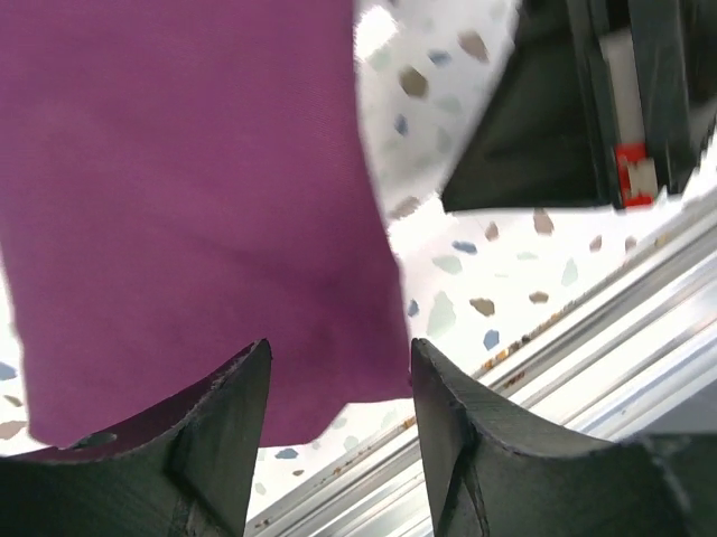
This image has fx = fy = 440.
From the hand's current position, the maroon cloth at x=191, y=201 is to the left.
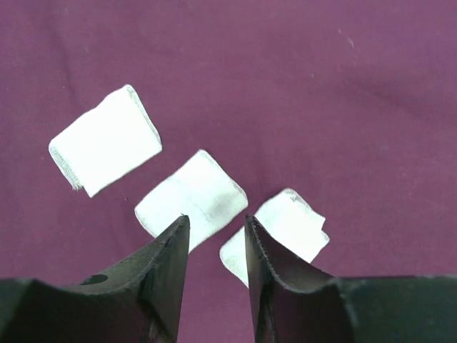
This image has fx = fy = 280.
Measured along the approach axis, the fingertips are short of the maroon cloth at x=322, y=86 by 7.1 centimetres.
